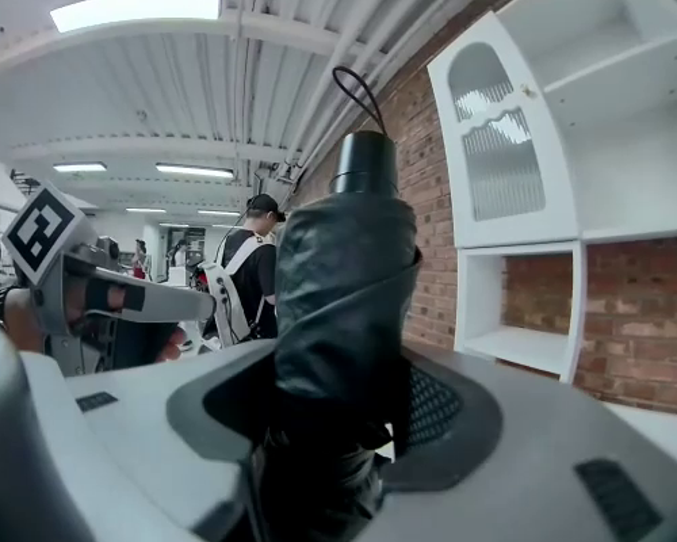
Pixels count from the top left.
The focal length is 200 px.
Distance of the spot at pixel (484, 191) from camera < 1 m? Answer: Yes.
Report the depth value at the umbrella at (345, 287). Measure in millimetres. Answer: 80
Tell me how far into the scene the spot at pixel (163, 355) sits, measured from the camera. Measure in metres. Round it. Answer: 0.15
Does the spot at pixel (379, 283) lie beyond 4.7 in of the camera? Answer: No.
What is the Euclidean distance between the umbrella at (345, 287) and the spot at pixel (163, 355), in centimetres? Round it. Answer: 19
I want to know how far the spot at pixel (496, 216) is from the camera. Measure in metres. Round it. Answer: 0.39
